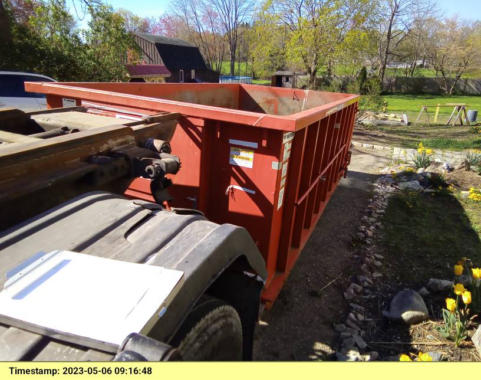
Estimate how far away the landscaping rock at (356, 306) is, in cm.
362.7
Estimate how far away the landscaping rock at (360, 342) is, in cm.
308.8
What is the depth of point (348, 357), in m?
2.882
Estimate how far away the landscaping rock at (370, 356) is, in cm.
295.1
